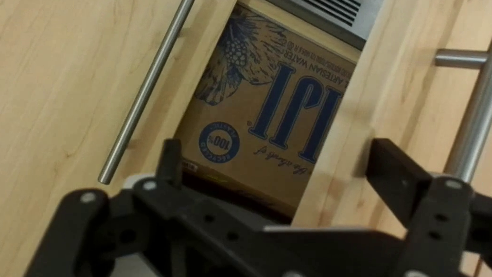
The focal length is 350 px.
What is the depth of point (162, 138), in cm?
34.3
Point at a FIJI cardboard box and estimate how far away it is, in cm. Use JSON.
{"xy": [254, 126], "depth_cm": 38.7}
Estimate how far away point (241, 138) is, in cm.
38.4
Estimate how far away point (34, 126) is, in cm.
32.6
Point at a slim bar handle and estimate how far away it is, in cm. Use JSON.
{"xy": [107, 173], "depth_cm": 30.4}
